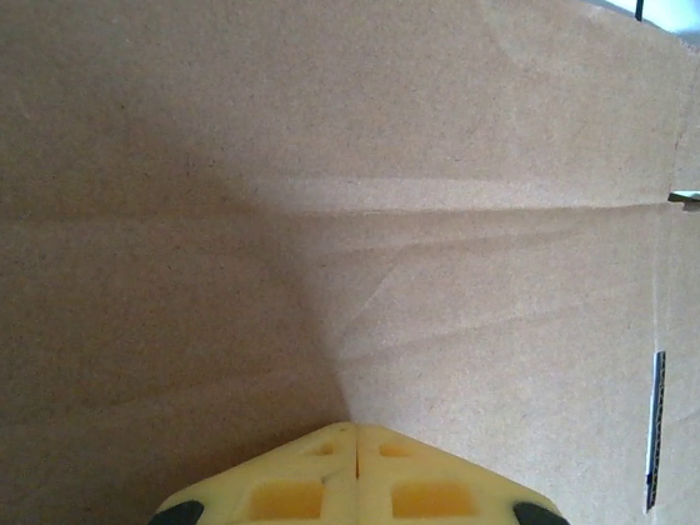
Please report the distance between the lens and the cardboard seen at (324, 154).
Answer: The cardboard seen at (324, 154) sits about 0.089 m away.
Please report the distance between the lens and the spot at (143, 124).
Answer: The spot at (143, 124) sits about 0.072 m away.
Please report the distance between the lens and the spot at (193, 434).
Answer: The spot at (193, 434) sits about 0.080 m away.
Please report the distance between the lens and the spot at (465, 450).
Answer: The spot at (465, 450) sits about 0.121 m away.
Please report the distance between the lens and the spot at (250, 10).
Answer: The spot at (250, 10) sits about 0.080 m away.
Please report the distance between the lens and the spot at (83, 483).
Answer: The spot at (83, 483) sits about 0.072 m away.
